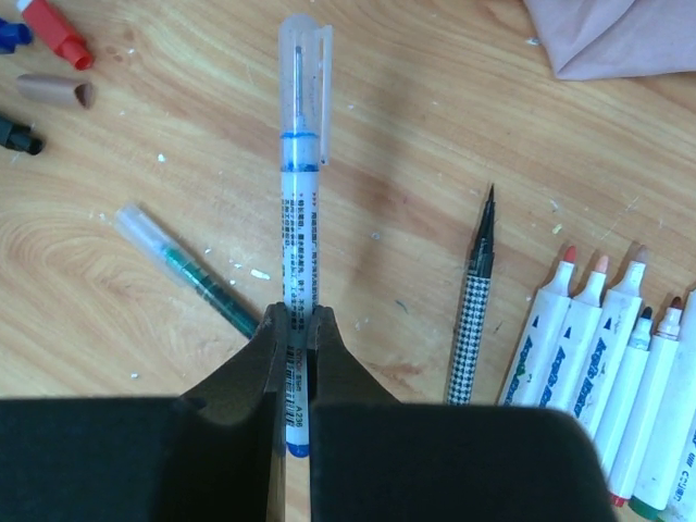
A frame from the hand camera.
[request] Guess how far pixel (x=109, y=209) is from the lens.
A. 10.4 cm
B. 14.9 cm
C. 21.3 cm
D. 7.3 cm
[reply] C
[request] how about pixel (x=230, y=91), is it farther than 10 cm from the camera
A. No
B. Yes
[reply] B
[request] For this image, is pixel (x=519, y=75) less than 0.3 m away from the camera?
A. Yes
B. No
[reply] A
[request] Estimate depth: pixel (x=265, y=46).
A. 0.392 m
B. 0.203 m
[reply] B
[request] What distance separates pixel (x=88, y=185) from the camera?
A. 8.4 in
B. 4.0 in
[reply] A
